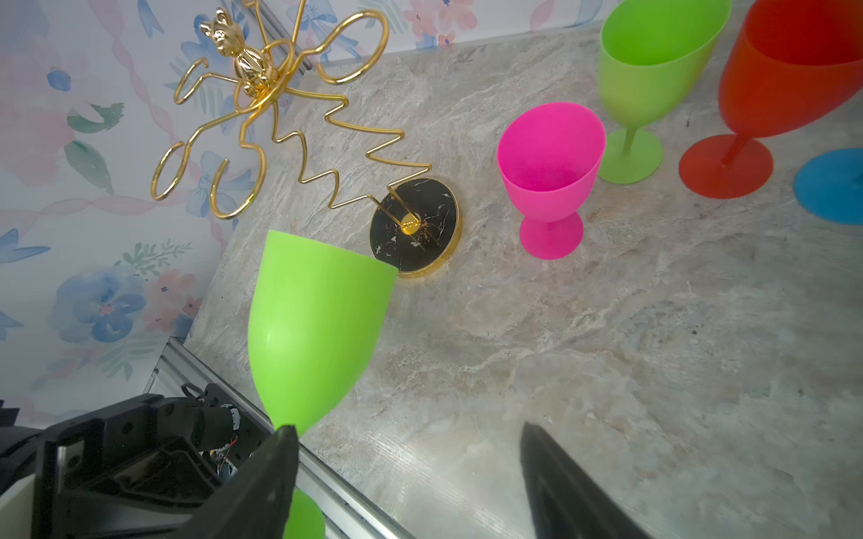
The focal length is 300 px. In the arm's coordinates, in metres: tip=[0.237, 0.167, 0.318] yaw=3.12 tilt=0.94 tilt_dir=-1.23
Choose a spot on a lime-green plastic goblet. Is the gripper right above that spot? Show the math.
Lime-green plastic goblet: pixel (657, 40)
Going straight down, the gripper lands at: (518, 411)
Gap right in the picture ≈ 0.179 m
Gap up in the picture ≈ 0.297 m
Picture right, in the arm's axes = (cos(yaw), sin(yaw)) = (cos(3.12), sin(3.12)) = (-1.000, 0.022)
Picture up, in the arm's axes = (-sin(yaw), cos(yaw)) = (-0.022, -1.000)
Move = gap right × picture right + gap up × picture up = 0.179 × (-1.000, 0.022) + 0.297 × (-0.022, -1.000) = (-0.186, -0.293) m
Goal = tip + move = (0.237, 0.167) + (-0.186, -0.293) = (0.051, -0.126) m
Distance to move = √((-0.186)² + (-0.293)²) = 0.347 m
Lined up (within 0.02 m)? 0.347 ≥ 0.02, so no
